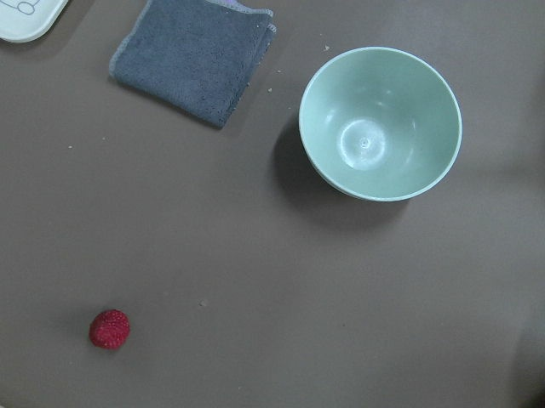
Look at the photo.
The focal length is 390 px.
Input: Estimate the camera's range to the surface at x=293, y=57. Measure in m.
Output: Roughly 0.396 meters from the viewpoint.
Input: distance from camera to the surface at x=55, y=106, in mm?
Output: That's 380 millimeters.
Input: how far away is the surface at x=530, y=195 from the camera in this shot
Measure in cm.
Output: Estimated at 37.4 centimeters.
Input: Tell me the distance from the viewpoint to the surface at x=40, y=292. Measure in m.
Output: 0.347 meters, roughly.
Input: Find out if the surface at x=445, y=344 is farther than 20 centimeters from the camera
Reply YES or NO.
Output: YES
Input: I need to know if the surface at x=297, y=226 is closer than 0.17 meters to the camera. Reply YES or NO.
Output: NO
